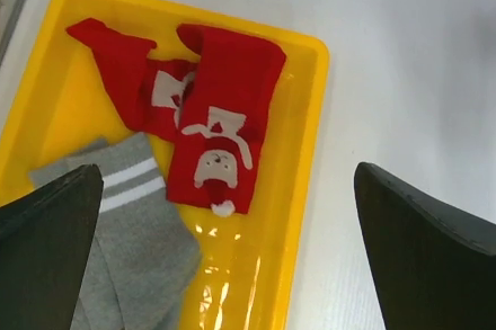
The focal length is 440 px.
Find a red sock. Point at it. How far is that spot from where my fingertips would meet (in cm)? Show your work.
Where the fingertips would meet: at (226, 175), depth ≈ 14.9 cm
Red sock: at (223, 118), depth ≈ 40.3 cm
Forward = object depth - fingertip depth = 40.3 - 14.9 = 25.4 cm
Right of the fingertips ≈ -0.1 cm
Down from the fingertips ≈ -1.9 cm
Straight-line distance = √(forward² + right² + down²) = √(25.4² + (-0.1)² + (-1.9)²) = 25.5 cm
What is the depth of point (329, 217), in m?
0.413
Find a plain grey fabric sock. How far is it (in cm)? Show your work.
Position in the image: (151, 252)
Edges: (107, 261), (190, 232)
Apparent span = √((190 - 107)² + (261 - 232)²) = 88 px
Physical span ≈ 7.2 cm
Depth = focal length · physical span / apparent span = 440 · 7.2 / 88 = 36.0 cm
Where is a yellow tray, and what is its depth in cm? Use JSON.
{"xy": [238, 295], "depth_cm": 38.0}
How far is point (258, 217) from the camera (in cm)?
39.6
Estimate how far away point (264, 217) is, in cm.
39.1
